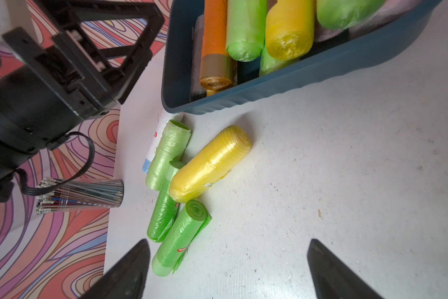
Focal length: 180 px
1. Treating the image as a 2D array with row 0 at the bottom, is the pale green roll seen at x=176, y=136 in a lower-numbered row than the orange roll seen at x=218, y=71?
yes
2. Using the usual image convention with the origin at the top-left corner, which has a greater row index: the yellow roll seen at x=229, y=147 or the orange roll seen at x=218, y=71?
the yellow roll
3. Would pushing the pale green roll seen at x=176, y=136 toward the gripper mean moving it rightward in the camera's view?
yes
